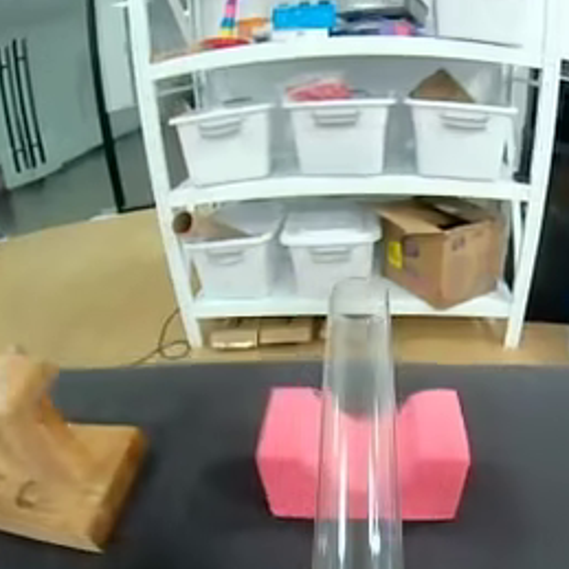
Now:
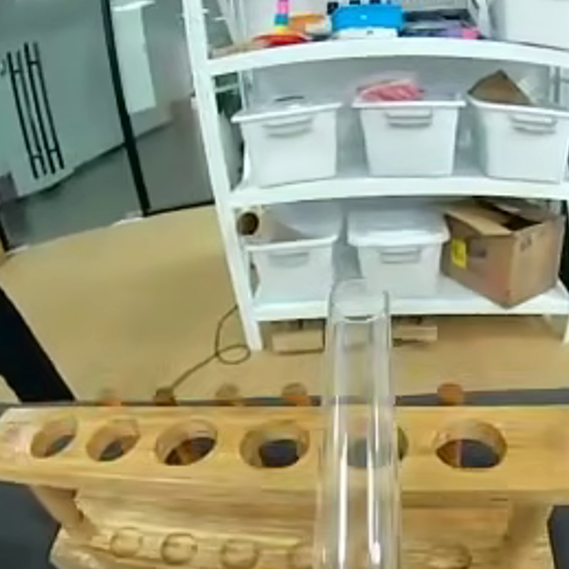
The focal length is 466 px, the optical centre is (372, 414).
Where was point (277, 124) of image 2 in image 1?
[210, 125]
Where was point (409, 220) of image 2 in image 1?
[341, 220]
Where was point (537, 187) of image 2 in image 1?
[471, 186]
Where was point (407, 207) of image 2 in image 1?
[341, 207]
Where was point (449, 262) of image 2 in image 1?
[385, 262]
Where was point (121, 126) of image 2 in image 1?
[100, 123]
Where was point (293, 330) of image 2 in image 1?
[231, 327]
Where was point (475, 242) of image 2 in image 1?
[408, 242]
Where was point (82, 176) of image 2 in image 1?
[66, 172]
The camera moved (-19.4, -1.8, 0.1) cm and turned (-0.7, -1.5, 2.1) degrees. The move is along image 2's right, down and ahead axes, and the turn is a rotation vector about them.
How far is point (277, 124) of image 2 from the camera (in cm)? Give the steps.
Same point in image 1: (210, 125)
Lens distortion: too large to triangulate
Depth by eye: about 105.2 cm
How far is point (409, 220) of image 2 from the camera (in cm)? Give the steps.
Same point in image 1: (341, 220)
Lens distortion: too large to triangulate
Depth by eye: about 140.1 cm
